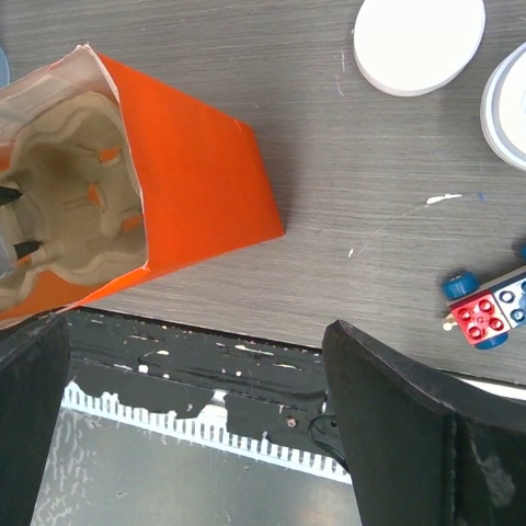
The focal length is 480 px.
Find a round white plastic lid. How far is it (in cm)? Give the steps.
Pixel: (414, 35)
Edges: (354, 48), (477, 48)
Apparent size = 477 - 354 = 123 px
True size ≈ 8.9 cm
Distance = focal length * true size / apparent size = 480 * 8.9 / 123 = 34.7 cm
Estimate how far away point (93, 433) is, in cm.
58.2
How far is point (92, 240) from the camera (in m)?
0.315
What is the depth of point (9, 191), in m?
0.289
